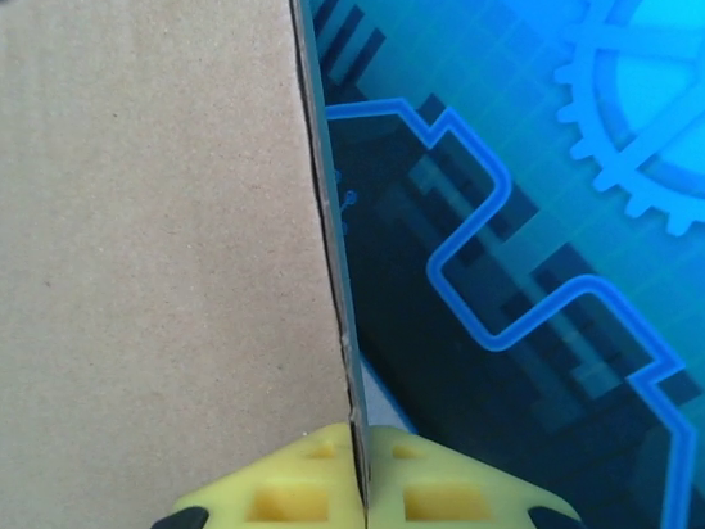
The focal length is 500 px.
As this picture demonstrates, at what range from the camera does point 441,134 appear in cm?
54.9

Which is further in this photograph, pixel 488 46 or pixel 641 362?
pixel 488 46

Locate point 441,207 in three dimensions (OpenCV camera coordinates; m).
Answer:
(0.099, -0.064, 0.563)

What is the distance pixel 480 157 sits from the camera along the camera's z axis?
0.53 m

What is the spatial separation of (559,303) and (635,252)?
8.6 centimetres

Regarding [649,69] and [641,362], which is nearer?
[649,69]

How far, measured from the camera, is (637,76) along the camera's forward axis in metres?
0.42

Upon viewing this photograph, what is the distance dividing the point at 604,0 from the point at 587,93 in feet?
0.25

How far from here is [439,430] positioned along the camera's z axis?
0.61 meters

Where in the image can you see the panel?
(139, 211)

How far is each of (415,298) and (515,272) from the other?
0.13 m

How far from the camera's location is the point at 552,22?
0.46 meters

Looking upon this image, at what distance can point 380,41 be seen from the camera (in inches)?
22.80

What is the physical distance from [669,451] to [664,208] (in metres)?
0.22

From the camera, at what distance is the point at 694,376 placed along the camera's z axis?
17.01 inches

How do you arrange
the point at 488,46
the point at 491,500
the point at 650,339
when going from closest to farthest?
the point at 491,500 → the point at 650,339 → the point at 488,46

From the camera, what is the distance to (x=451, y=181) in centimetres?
55.0

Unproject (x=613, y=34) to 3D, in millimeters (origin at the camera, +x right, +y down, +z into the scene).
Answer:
(227, -201, 431)
